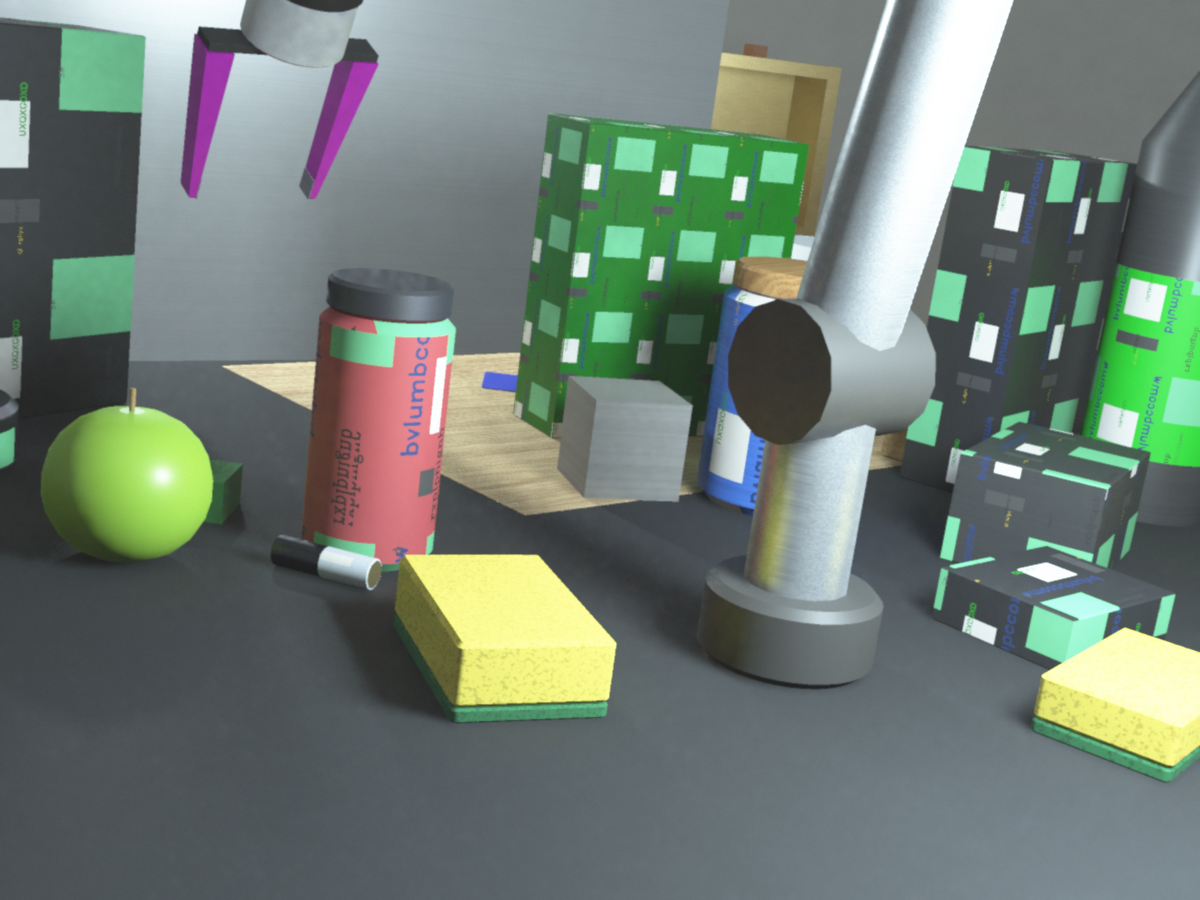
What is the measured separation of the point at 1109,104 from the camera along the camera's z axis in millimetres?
3396

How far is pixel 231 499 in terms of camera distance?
0.783 m

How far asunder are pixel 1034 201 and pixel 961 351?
4.06 inches

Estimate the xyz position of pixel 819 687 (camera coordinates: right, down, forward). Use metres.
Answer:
(0.092, 0.100, 0.660)

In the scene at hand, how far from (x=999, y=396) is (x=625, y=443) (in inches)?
9.94

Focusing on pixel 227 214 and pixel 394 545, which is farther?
pixel 227 214

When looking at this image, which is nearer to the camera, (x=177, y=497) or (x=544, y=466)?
(x=177, y=497)

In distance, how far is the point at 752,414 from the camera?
2.143ft

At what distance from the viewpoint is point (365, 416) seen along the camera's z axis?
2.312ft

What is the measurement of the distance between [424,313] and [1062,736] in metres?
0.327

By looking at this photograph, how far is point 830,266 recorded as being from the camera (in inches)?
24.69

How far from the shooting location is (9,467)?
0.811m

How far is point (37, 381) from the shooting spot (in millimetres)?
902

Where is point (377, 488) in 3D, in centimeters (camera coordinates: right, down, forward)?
(-10.1, 1.8, 71.4)

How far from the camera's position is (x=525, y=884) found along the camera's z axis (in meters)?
0.482

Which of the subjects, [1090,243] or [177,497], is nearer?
[177,497]

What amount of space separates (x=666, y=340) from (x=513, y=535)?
0.264 metres
